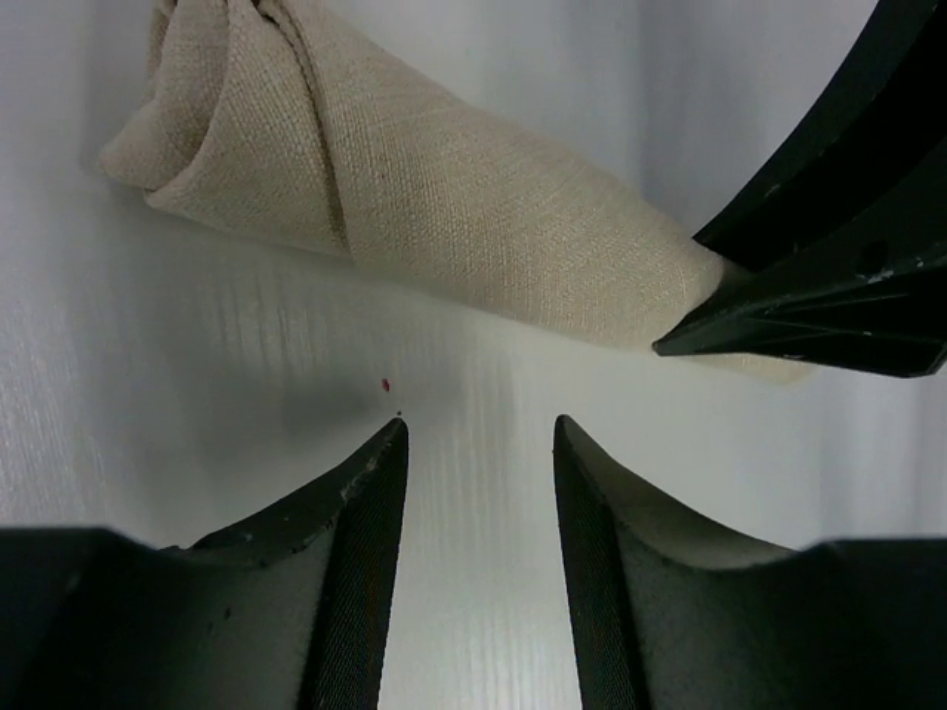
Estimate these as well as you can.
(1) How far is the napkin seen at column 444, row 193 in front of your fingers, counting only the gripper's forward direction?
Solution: 2.4 cm
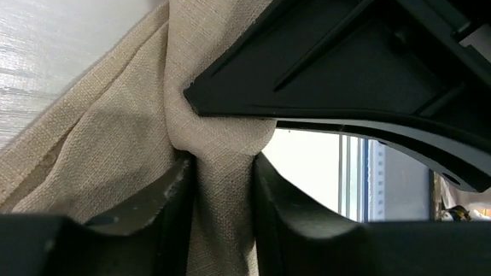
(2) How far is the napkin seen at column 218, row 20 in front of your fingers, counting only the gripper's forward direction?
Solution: 3.1 cm
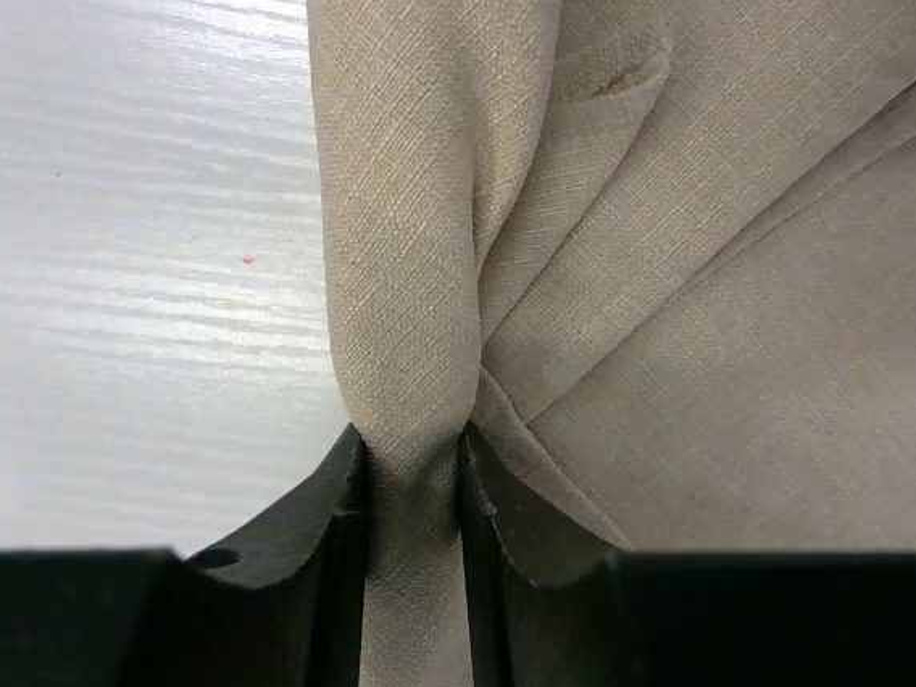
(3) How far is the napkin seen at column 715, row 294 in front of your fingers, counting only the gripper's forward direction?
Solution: 2.5 cm
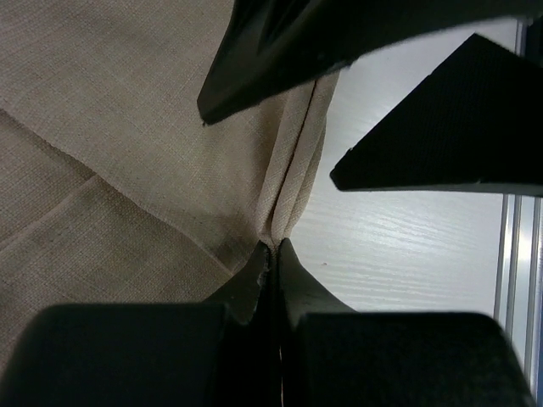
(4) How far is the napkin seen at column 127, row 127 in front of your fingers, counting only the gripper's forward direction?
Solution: 2.7 cm
